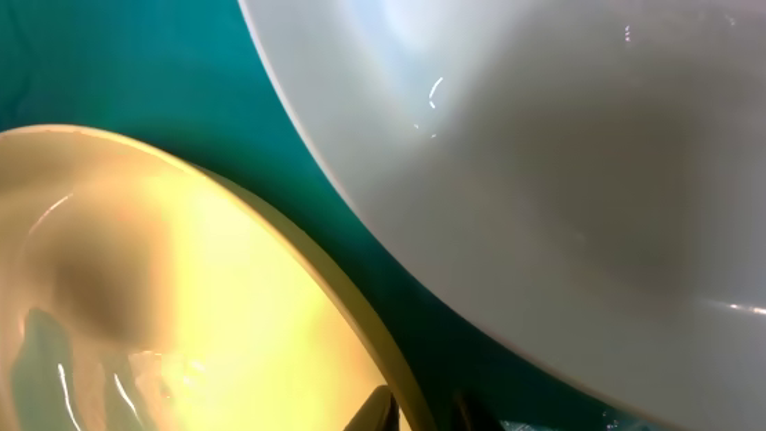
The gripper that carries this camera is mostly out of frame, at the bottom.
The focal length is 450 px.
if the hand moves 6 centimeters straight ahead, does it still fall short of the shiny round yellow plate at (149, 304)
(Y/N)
N
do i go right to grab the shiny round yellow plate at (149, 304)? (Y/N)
N
